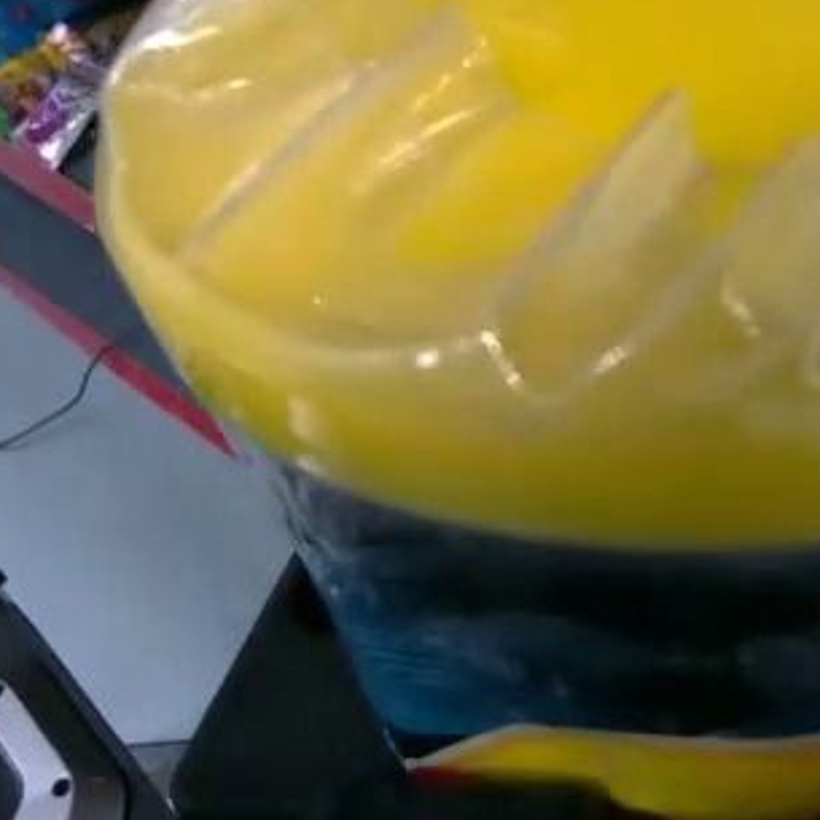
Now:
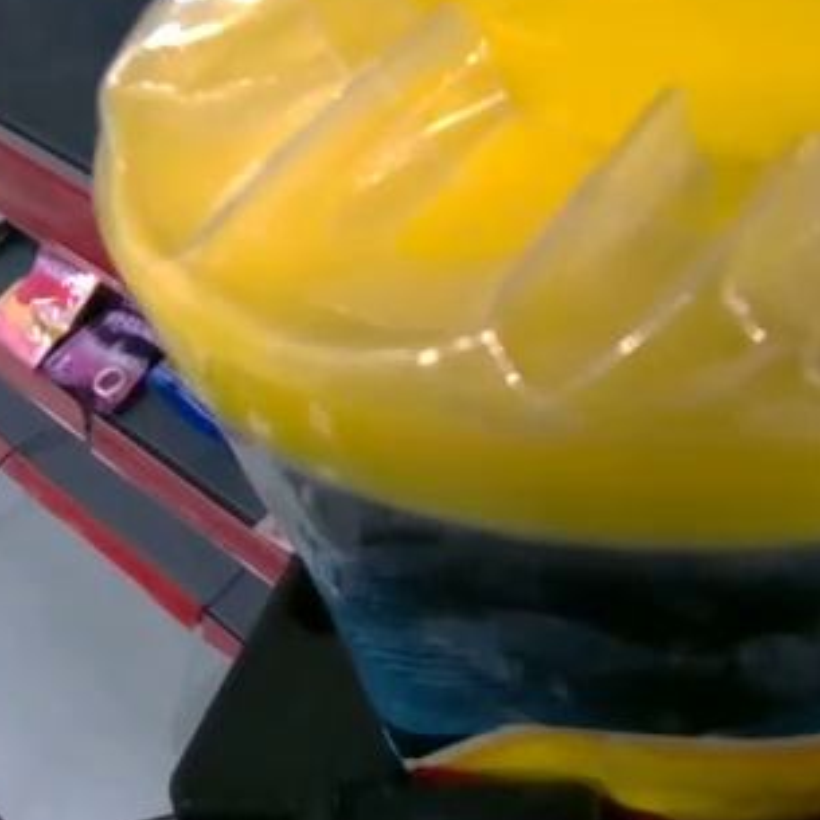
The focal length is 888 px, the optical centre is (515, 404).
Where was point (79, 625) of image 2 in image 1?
[182, 503]
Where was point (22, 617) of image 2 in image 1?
[128, 497]
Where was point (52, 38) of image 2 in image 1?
out of view
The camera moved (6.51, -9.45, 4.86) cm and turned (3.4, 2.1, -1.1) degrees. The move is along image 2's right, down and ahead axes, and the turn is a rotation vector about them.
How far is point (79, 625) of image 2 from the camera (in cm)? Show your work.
In image 1: (182, 503)
Lens distortion: small
Corrected for the turn = (182, 503) rotated by (-3.4, -2.1, 1.1) degrees = (139, 552)
Disparity in y = 552 - 625 = -73 px
Pixels from centre = 552 - 404 = 148 px
Depth = (focal length · move down - pixels from centre · move ahead) / disparity = (888 · (-9.45) - 148 · 4.86) / (-73) = (-8391.6 - 719.28) / (-73) = -9110.88 / (-73) = 124.8 cm
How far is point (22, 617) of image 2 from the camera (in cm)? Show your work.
In image 1: (128, 497)
Lens distortion: small
Corrected for the turn = (128, 497) rotated by (-3.4, -2.1, 1.1) degrees = (83, 545)
Disparity in y = 545 - 617 = -72 px
Pixels from centre = 545 - 404 = 141 px
Depth = (focal length · move down - pixels from centre · move ahead) / disparity = (888 · (-9.45) - 141 · 4.86) / (-72) = (-8391.6 - 685.26) / (-72) = -9076.86 / (-72) = 126.1 cm
